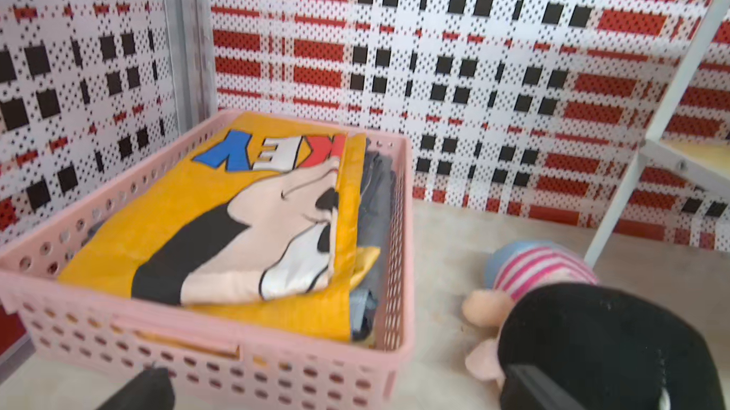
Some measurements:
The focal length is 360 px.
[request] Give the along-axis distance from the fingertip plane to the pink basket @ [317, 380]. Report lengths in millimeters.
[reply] Approx. 71mm
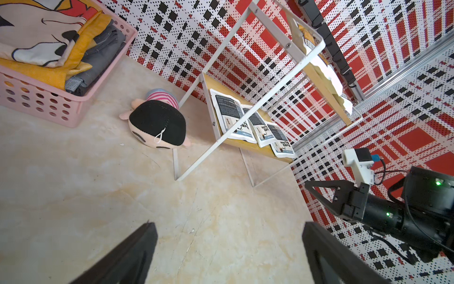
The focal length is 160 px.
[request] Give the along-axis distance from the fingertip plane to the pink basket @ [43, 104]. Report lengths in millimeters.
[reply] Approx. 177mm
